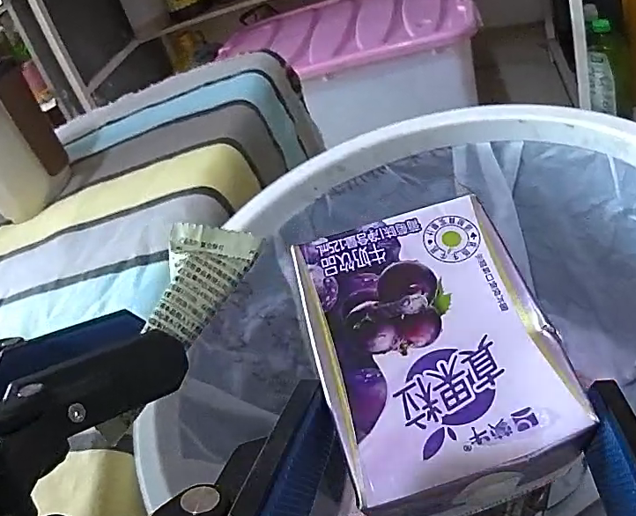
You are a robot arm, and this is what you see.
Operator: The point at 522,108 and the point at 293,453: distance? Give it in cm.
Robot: 20.8 centimetres or so.
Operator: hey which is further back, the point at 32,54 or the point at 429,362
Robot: It's the point at 32,54.
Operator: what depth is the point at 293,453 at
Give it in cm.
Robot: Somewhere near 9.6 centimetres.
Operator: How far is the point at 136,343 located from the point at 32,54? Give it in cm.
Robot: It comes to 109.7 centimetres.
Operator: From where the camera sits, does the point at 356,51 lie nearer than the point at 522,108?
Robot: no
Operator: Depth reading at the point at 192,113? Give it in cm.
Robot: 39.4 centimetres, roughly.
